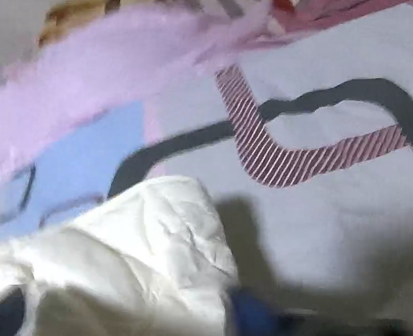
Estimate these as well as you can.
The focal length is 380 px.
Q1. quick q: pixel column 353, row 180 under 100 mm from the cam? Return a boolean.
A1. False

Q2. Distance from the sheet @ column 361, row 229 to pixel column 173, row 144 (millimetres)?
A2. Roughly 177 mm.

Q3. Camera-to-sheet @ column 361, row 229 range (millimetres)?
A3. Roughly 222 mm.

